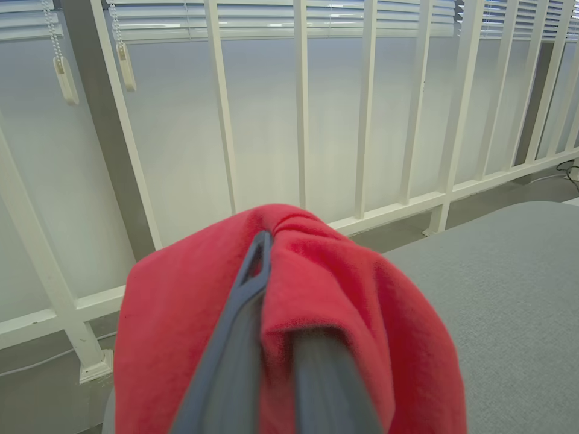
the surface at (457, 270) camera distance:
425 mm.
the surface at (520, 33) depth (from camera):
1107 mm.
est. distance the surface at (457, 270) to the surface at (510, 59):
1157 mm.
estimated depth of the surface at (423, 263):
438 mm.
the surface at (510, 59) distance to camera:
1148 mm.
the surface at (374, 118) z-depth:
918 mm.
